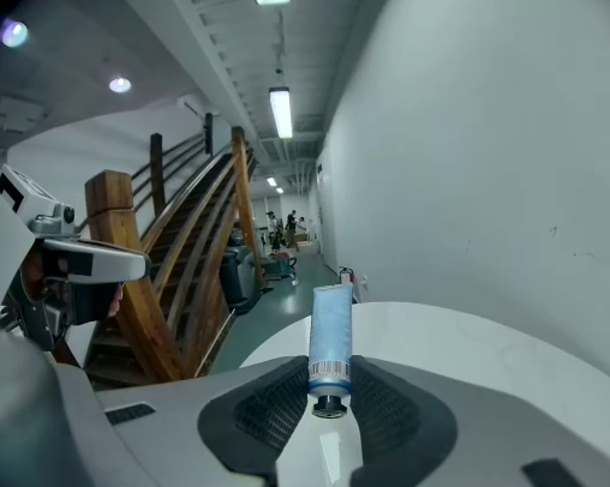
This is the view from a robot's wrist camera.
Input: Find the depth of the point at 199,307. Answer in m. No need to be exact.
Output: 1.3 metres
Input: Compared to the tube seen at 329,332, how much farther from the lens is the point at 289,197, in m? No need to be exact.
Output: 4.9 metres
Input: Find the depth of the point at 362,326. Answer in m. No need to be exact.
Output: 0.4 metres
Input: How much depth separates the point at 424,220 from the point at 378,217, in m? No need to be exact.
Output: 0.5 metres
